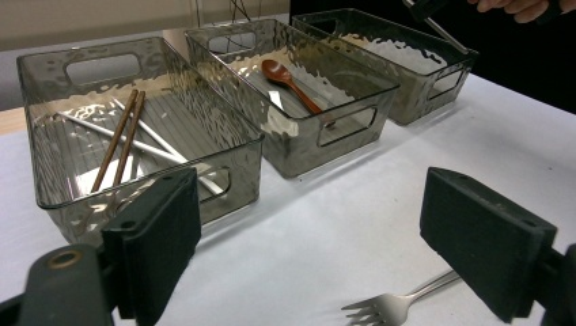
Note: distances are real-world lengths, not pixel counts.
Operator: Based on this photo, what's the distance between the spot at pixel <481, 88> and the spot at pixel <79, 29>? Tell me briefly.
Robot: Looks like 160.9 cm.
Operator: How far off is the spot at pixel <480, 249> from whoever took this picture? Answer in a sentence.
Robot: It's 7.3 cm away.
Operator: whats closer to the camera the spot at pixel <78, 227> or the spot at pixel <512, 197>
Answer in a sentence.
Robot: The spot at pixel <78, 227> sits closer.
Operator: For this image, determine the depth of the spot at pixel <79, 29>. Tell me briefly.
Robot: Close to 133.9 cm.
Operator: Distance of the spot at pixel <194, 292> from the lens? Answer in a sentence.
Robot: I'd estimate 21.5 cm.
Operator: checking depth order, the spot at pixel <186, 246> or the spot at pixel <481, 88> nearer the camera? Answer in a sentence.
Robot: That's the spot at pixel <186, 246>.
